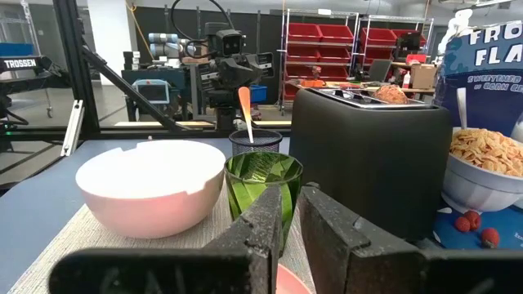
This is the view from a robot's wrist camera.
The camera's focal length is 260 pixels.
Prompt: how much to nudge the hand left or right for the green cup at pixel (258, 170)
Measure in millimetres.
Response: left by 16

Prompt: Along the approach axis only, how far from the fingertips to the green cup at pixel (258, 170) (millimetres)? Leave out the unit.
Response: 212

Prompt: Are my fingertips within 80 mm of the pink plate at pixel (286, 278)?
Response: No

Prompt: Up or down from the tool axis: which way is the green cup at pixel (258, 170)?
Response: down

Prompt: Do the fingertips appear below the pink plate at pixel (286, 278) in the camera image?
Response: No

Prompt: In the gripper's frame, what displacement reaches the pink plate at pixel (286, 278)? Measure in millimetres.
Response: right by 13, then down by 155, then forward by 100

